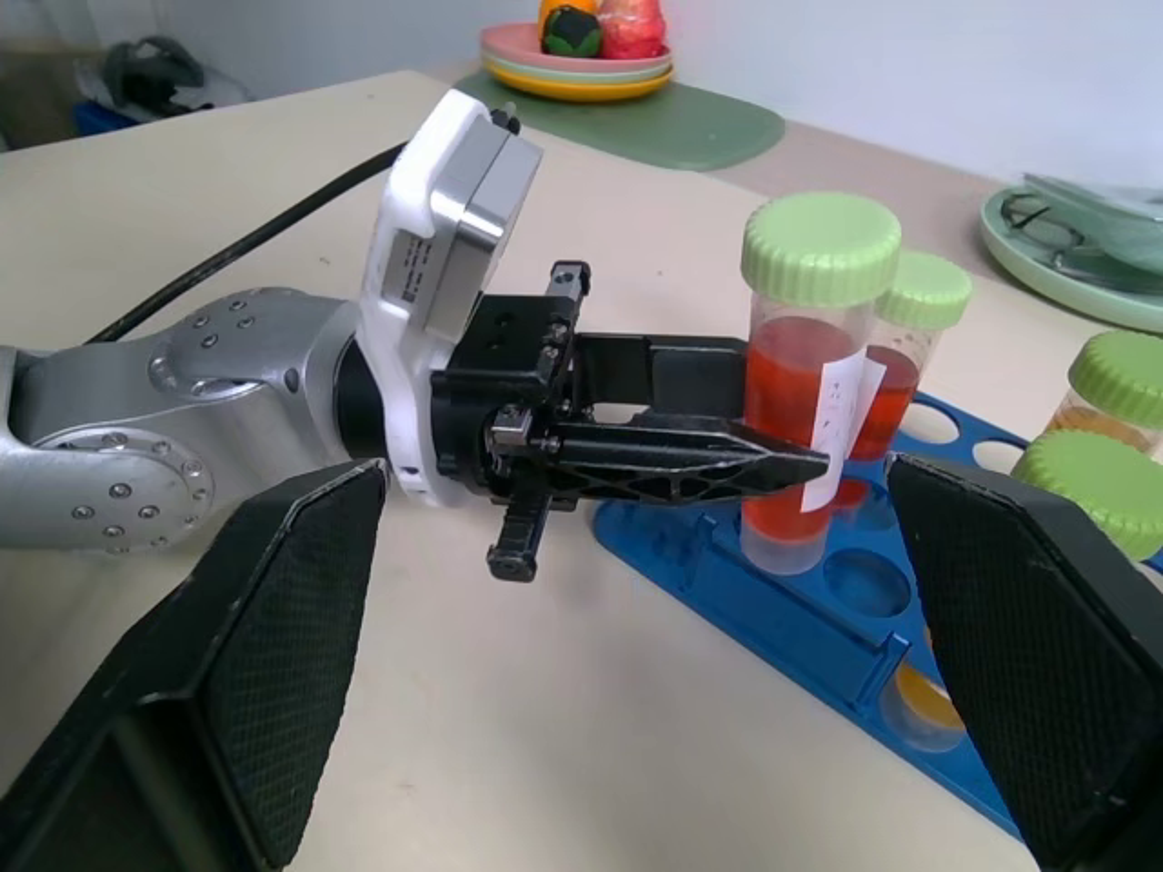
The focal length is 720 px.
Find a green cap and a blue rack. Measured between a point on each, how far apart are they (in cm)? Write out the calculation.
Green cap: pixel (818, 249), depth ≈ 15.7 cm
Blue rack: pixel (838, 625), depth ≈ 22.4 cm
Difference across the image ≈ 10.4 cm
Depth difference = 22.4 - 15.7 = 6.7 cm
Total distance = sqrt(difference across the image^2 + depth difference^2) = sqrt(10.4^2 + 6.7^2) = 12.4 cm
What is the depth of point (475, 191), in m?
0.151
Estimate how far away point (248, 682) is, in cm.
6.2
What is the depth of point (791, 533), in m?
0.220
